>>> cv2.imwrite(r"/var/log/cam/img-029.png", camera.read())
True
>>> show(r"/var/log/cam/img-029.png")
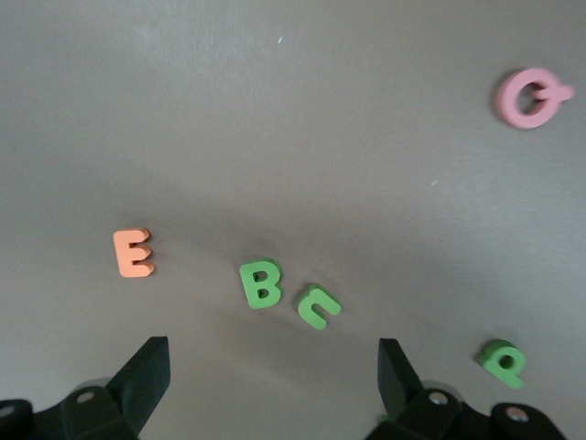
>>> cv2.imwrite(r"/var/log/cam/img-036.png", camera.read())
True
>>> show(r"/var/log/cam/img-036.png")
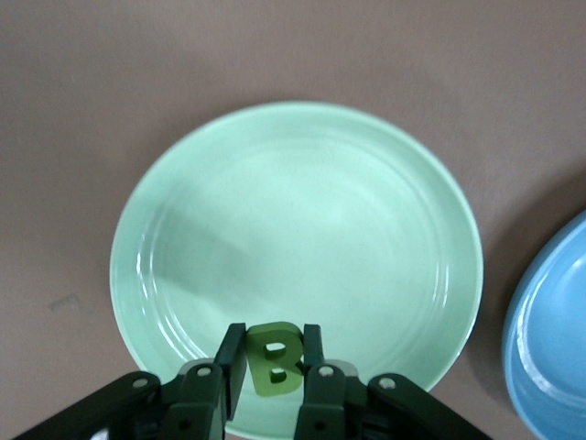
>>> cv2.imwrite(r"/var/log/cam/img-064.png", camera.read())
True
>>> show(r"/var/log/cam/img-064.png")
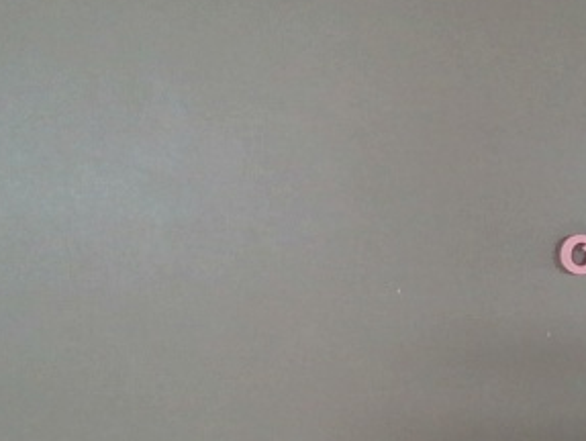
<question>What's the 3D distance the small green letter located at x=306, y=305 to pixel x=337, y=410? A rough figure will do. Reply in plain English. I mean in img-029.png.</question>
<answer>The Euclidean distance from the small green letter located at x=306, y=305 to pixel x=337, y=410 measures 0.09 metres.</answer>
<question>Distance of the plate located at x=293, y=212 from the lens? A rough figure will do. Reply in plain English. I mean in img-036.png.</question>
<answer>The camera sees the plate located at x=293, y=212 at a depth of 0.20 metres.</answer>
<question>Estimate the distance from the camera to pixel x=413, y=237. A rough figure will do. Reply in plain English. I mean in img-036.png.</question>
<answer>The scene depth at pixel x=413, y=237 is 0.20 metres.</answer>
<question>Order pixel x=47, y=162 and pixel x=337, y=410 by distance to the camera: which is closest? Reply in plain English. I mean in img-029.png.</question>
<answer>Of pixel x=47, y=162 and pixel x=337, y=410, the lower depth value goes to pixel x=47, y=162.</answer>
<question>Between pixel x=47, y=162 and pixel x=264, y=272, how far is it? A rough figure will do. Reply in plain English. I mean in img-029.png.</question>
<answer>The distance from pixel x=264, y=272 to pixel x=47, y=162 is 0.16 metres.</answer>
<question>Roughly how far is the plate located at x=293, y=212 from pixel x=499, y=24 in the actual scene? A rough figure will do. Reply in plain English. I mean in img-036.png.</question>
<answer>A string stretched from the plate located at x=293, y=212 to pixel x=499, y=24 would measure 0.14 metres.</answer>
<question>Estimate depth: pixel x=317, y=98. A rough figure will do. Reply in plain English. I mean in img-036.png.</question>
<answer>Relative to the camera, pixel x=317, y=98 sits at a depth of 0.19 metres.</answer>
